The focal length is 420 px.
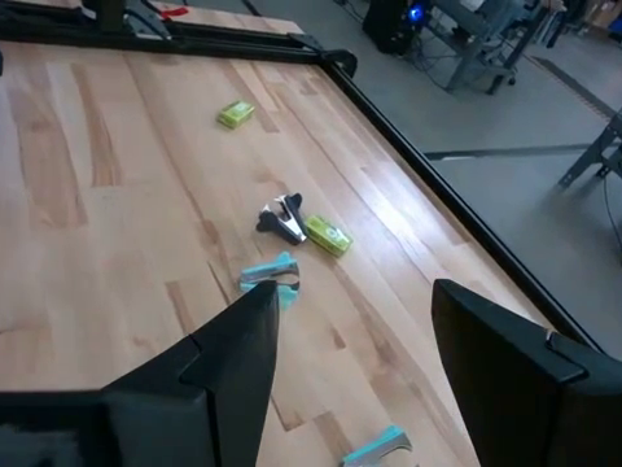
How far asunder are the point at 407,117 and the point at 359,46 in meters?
0.998

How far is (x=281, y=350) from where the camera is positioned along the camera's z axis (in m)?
0.365

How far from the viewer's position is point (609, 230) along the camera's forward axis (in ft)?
8.498

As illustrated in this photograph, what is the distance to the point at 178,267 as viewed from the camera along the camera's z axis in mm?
390

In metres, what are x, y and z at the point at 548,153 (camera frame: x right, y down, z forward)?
(1.794, -0.602, 3.109)

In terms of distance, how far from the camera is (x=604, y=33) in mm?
5083

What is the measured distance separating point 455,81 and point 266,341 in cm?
369.3

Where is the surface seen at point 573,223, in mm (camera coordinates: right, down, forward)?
(1599, -60, 2506)

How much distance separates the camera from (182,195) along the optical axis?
17.88 inches

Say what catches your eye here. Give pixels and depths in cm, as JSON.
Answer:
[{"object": "dark remover", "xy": [285, 217], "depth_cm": 45.6}]

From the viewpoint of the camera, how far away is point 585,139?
11.668 ft

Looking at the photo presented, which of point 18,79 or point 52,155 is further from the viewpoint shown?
point 18,79

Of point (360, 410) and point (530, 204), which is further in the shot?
point (530, 204)

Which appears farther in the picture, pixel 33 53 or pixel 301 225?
pixel 33 53

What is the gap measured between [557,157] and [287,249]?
3308 mm

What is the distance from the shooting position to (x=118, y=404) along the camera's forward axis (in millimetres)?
38

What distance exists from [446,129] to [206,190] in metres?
2.683

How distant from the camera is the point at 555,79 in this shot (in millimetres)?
4330
